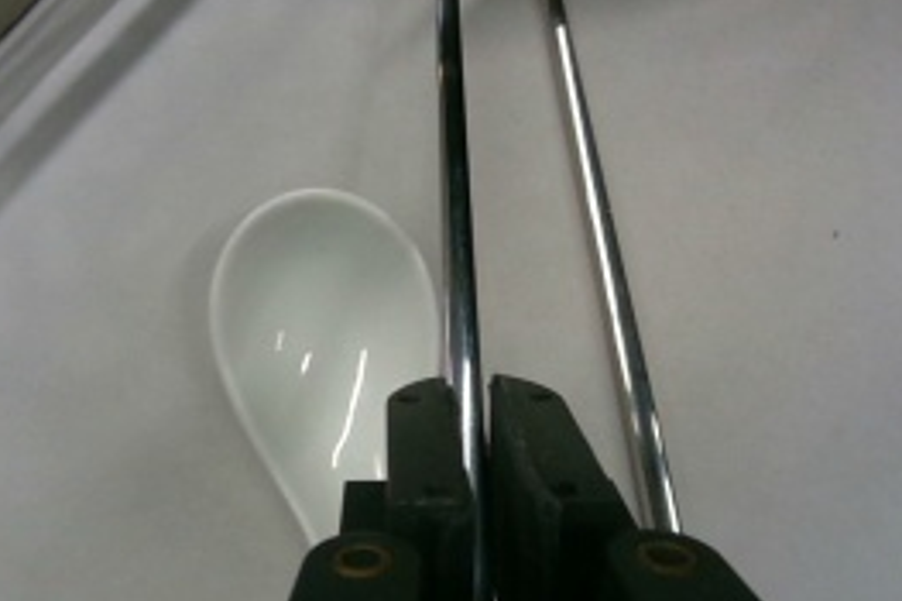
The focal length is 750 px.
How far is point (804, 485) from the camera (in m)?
0.155
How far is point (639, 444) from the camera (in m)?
0.155
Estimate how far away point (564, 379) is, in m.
0.156
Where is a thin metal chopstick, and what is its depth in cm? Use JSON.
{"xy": [461, 235], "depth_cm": 15.8}
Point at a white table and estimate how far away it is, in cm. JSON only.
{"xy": [886, 321], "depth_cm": 16.0}
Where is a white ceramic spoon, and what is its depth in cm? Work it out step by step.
Location: (313, 321)
Edge pixels: (233, 403), (434, 292)
Apparent size = √((434 - 233)² + (403 - 292)²) = 230 px
Physical size ≈ 4.4 cm
Distance = focal length · physical size / apparent size = 750 · 4.4 / 230 = 14.3 cm
